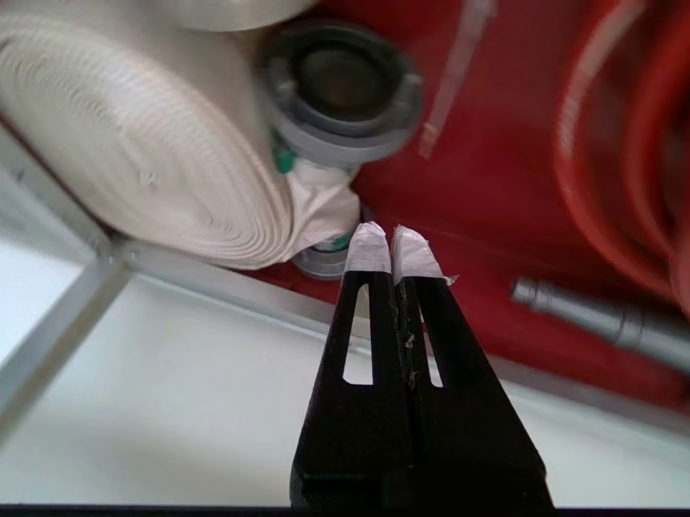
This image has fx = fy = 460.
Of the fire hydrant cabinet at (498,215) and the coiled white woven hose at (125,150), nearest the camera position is the coiled white woven hose.
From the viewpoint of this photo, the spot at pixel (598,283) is 19.9 inches away.
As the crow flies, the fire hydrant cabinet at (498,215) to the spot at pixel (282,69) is 10.3 inches.
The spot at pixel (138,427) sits 17.2 inches from the camera.
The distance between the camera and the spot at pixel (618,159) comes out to 10.1 inches.
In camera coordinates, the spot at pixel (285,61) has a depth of 12.4 inches.
